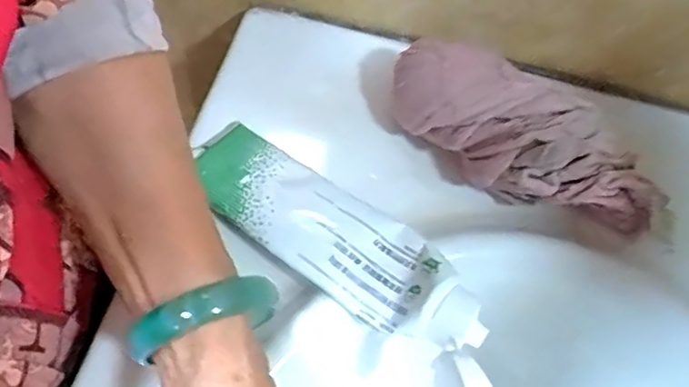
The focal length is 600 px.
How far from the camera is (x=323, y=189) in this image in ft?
1.074

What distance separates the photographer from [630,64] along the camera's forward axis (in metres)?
0.378

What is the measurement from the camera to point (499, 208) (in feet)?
1.169

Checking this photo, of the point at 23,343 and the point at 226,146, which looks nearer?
the point at 23,343

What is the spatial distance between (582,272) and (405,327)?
103mm

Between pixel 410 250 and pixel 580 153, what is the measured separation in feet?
0.331

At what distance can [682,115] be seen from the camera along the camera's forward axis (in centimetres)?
39.5

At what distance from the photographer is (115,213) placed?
0.825 feet

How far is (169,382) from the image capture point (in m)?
0.245

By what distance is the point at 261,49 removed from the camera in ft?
1.377

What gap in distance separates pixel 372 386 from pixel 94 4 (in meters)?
0.241

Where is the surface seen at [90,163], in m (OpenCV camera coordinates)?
(-0.106, -0.012, 0.252)

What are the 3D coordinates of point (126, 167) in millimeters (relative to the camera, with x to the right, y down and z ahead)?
(-90, -11, 249)

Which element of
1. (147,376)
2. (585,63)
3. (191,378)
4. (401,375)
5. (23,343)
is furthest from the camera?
(585,63)

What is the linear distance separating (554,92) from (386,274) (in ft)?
0.442

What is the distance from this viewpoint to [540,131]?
0.311 metres

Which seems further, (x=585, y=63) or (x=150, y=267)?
(x=585, y=63)

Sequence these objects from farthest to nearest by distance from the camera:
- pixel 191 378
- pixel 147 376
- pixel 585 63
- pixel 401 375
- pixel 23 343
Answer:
pixel 585 63
pixel 401 375
pixel 147 376
pixel 23 343
pixel 191 378

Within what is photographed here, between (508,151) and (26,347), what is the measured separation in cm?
24.6

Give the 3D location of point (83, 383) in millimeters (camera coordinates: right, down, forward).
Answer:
(-128, 93, 296)

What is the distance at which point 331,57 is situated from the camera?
1.330 feet

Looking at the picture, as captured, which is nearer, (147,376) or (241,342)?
(241,342)

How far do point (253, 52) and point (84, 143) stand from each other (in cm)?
19.3
